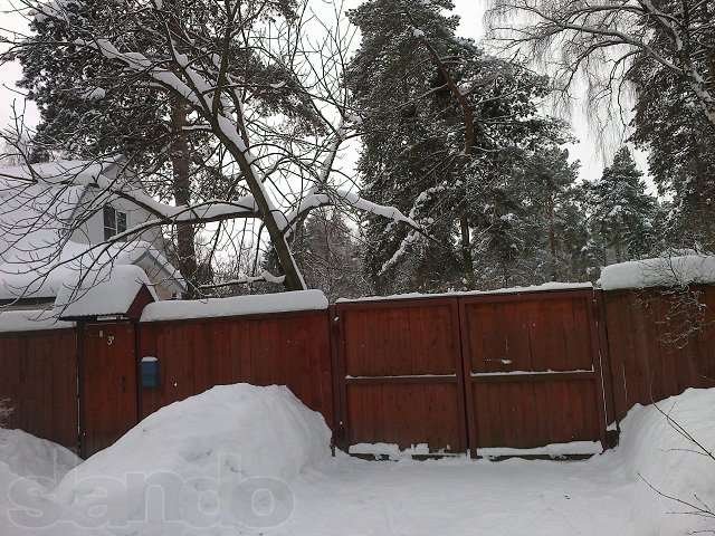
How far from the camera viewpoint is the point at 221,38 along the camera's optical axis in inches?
331

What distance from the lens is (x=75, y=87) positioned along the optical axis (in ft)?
25.2

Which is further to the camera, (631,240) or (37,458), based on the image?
(631,240)

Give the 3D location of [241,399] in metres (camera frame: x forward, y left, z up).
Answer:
(5.31, 1.19, -1.35)

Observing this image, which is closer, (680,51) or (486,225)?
(680,51)

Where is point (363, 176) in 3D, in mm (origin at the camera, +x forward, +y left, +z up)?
(14078, -167, 2482)

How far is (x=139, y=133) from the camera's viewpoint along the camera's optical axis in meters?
8.92

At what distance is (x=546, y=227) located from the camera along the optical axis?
27.5 meters

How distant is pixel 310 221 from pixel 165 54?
3.96 metres

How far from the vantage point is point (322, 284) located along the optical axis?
18.5 m

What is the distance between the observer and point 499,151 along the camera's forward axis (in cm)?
1323

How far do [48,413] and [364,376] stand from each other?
4364mm

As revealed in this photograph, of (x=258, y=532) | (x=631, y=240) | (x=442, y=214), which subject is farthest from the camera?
(x=631, y=240)

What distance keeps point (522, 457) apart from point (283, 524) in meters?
2.98

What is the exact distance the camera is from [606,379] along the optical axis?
18.7ft

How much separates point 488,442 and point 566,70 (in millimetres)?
5944

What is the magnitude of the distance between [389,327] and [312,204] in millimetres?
2799

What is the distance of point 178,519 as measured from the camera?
143 inches

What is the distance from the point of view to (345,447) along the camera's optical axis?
6.20 metres

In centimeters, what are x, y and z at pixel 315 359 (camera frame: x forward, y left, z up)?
(634, 51, -112)

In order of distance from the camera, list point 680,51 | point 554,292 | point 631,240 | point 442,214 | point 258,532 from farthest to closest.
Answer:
point 631,240 > point 442,214 > point 680,51 > point 554,292 > point 258,532

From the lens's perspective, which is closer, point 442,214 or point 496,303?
point 496,303

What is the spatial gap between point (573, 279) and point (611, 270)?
2969 centimetres
